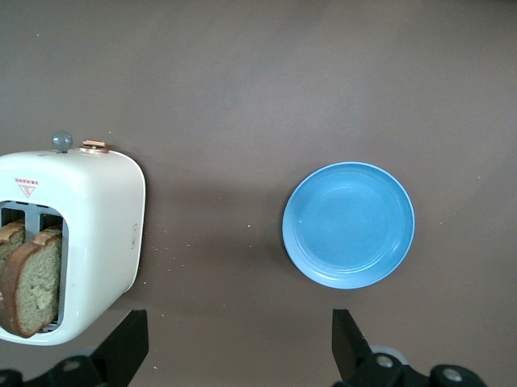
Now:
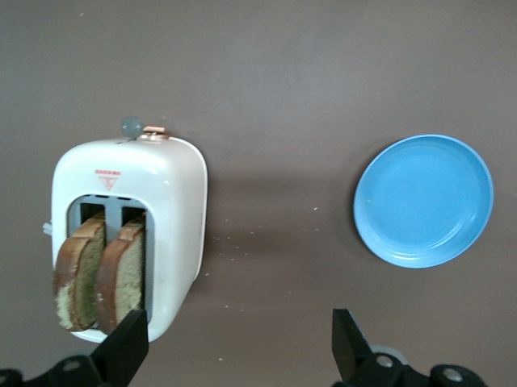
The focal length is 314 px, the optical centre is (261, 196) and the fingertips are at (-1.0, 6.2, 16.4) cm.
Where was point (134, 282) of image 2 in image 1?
[47, 284]
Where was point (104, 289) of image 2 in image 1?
[5, 289]
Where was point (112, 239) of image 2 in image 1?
[25, 243]
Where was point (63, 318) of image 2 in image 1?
out of view
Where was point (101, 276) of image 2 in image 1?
[4, 277]
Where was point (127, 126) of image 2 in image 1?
[58, 140]
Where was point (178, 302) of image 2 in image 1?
[97, 307]
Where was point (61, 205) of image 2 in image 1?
out of view
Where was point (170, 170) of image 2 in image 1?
[86, 183]
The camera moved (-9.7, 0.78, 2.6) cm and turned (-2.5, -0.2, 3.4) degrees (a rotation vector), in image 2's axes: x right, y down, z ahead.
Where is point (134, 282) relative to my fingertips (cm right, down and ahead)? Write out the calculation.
Match in image 1: (47, 284)
Lens distortion: small
With the camera's turn undone = (47, 284) rotated by (2.5, 0.2, -3.4) degrees = (56, 281)
Disparity in x = 56 - 134 = -78 px
Pixels from centre = 56 - 261 = -205 px
Depth = (focal length · move right - pixels from centre · move ahead) / disparity = (314 · (-9.7) - (-205) · 2.6) / (-78) = (-3045.8 - (-533)) / (-78) = -2512.8 / (-78) = 32.2 cm
Right of the camera = (x - centre x) · depth / focal length = (134 - 261) · 32.2 / 314 = -13.0 cm
Down from the camera = (y - centre y) · depth / focal length = (282 - 196) · 32.2 / 314 = 8.8 cm
Offset = (right, down, depth) - fingertips = (-13.0, 8.8, 32.2) - (-1.0, 6.2, 16.4) = (-12.0, 2.6, 15.8) cm
Would closing now pinch that exact spot? no
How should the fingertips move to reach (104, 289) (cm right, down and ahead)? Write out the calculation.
Match in image 1: (5, 289)
Lens distortion: small
With the camera's turn undone = (5, 289) rotated by (2.5, 0.2, -3.4) degrees = (16, 289)
Disparity in x = 16 - 104 = -88 px
Pixels from centre = 16 - 261 = -245 px
Depth = (focal length · move right - pixels from centre · move ahead) / disparity = (314 · (-9.7) - (-245) · 2.6) / (-88) = (-3045.8 - (-637)) / (-88) = -2408.8 / (-88) = 27.4 cm
Right of the camera = (x - centre x) · depth / focal length = (104 - 261) · 27.4 / 314 = -13.7 cm
Down from the camera = (y - centre y) · depth / focal length = (289 - 196) · 27.4 / 314 = 8.1 cm
Offset = (right, down, depth) - fingertips = (-13.7, 8.1, 27.4) - (-1.0, 6.2, 16.4) = (-12.7, 1.9, 11.0) cm
Would closing now pinch that exact spot? no
